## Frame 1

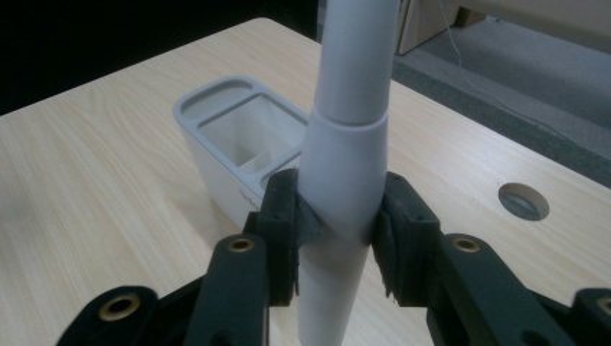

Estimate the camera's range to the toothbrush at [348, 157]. 7.8cm
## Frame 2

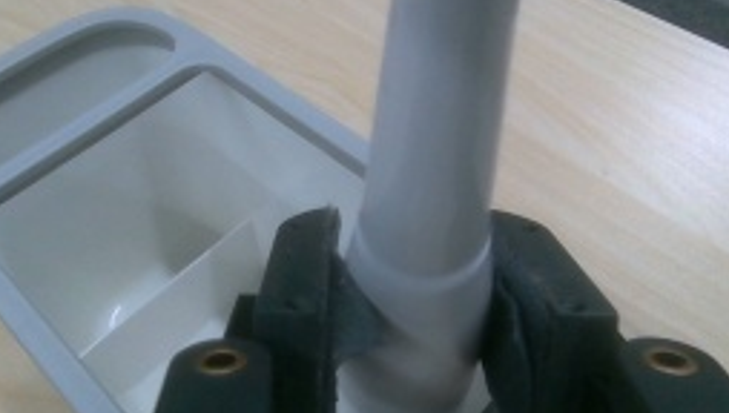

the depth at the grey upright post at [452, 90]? 7.1cm
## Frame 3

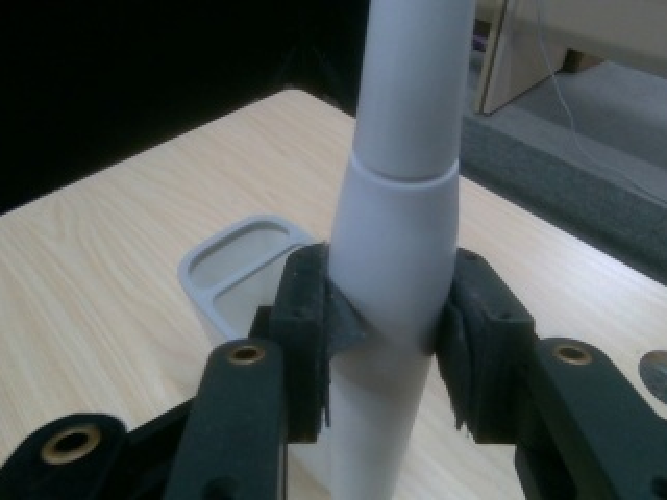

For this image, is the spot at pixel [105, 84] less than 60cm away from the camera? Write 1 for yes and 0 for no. 0
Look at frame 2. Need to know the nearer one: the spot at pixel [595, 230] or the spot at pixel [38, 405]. the spot at pixel [38, 405]
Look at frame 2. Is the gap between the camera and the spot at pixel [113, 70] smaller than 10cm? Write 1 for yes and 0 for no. 0
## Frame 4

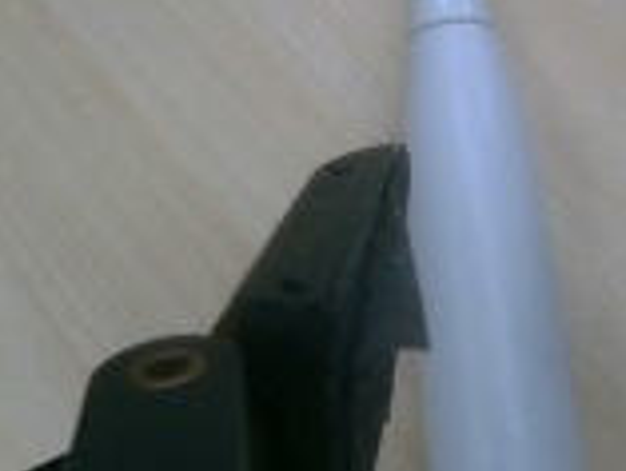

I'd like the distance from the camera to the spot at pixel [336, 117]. 17.4cm
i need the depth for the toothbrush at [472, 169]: 14.5cm
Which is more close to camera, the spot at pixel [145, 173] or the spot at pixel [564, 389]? the spot at pixel [564, 389]
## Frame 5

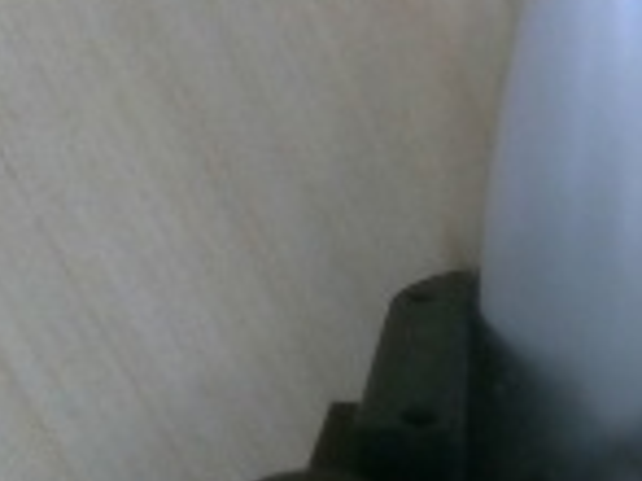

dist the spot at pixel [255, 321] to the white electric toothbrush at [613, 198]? 5.2cm
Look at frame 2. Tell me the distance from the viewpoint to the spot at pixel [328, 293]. 7.7cm
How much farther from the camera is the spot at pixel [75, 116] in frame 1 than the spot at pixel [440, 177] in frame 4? 27.1cm
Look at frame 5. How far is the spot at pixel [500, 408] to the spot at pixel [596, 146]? 2.5cm
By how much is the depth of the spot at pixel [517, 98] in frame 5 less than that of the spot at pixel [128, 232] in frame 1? 22.5cm
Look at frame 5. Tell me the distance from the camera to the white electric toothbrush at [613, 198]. 7.6cm
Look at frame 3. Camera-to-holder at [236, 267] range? 28.1cm
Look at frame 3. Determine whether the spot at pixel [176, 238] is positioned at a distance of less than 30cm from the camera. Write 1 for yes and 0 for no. 0
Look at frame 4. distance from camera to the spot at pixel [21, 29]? 18.9cm
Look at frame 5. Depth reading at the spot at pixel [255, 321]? 11.5cm
